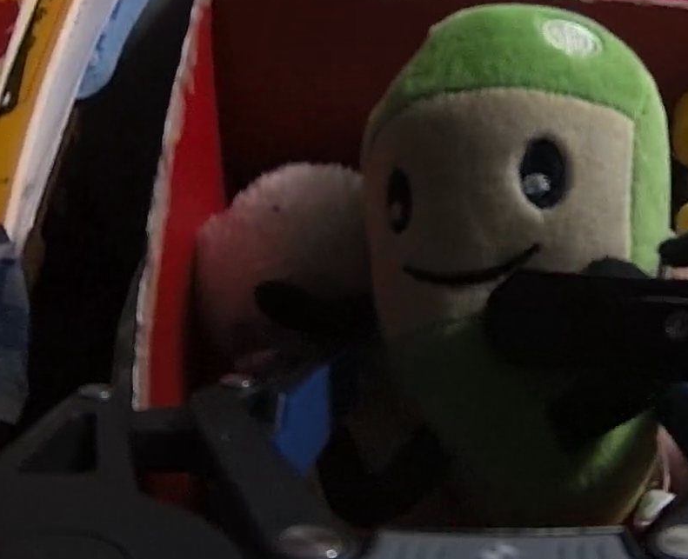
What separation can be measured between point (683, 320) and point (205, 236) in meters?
0.135

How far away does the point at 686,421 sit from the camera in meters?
0.105

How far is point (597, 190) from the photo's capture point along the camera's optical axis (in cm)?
12.1

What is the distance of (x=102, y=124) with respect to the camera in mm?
714

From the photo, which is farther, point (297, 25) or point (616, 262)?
point (297, 25)

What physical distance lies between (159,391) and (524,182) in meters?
0.090

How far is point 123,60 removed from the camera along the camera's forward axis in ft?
2.146

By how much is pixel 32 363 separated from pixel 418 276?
242mm

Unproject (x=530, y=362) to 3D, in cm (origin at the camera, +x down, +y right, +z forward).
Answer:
(1.6, 3.4, 11.7)

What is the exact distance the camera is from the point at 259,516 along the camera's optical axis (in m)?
0.072

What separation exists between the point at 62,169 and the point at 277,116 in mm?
173

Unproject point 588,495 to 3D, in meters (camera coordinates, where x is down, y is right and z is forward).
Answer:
(0.047, 0.048, 0.123)

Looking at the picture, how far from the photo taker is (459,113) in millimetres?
127

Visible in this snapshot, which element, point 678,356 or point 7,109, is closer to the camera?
point 678,356

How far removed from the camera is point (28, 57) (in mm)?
354

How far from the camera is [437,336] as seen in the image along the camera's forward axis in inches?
5.22

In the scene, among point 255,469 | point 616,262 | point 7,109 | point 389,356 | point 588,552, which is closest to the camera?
point 588,552
